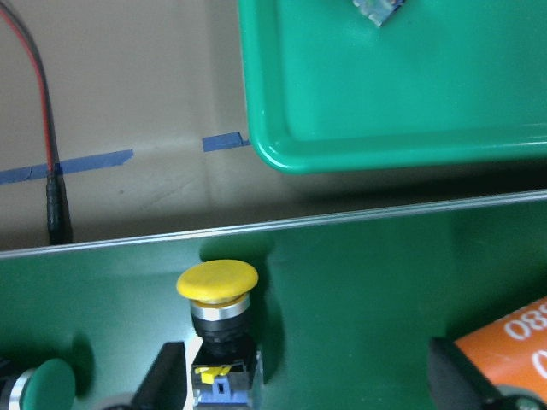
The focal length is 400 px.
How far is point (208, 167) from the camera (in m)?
0.276
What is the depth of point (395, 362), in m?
0.209
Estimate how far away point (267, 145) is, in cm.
24.4
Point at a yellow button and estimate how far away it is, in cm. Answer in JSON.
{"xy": [214, 281], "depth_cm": 19.4}
